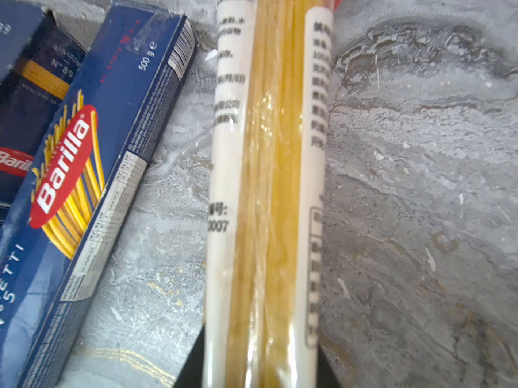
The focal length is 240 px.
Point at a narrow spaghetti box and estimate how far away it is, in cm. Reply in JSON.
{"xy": [7, 346], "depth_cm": 14.2}
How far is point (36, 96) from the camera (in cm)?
17.6
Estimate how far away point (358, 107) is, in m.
0.181
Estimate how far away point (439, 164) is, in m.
0.162
